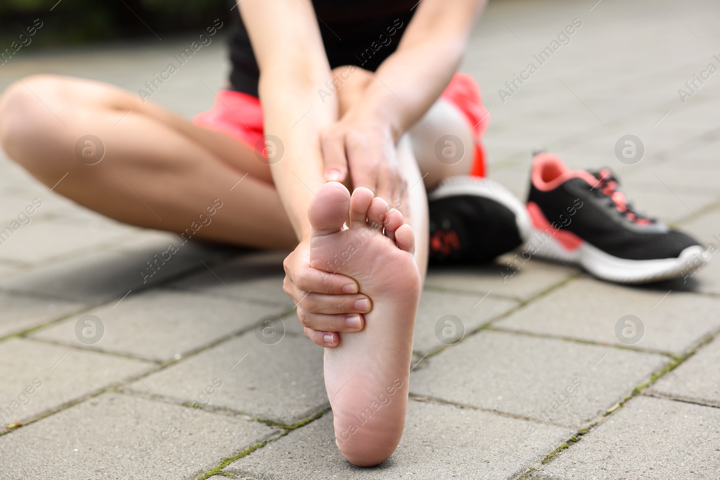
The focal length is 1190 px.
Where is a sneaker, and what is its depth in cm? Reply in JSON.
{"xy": [599, 226], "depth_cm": 144.5}
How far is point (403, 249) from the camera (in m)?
1.020
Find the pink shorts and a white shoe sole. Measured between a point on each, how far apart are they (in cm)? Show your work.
Pink shorts: pixel (249, 116), depth ≈ 150.7 cm
White shoe sole: pixel (611, 262), depth ≈ 142.4 cm
Difference across the image ≈ 48.0 cm
Depth difference = 150.7 - 142.4 = 8.3 cm
Total distance = √(difference across the image² + depth difference²) = √(48.0² + 8.3²) = 48.7 cm
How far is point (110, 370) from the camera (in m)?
1.233
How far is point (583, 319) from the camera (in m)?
1.314
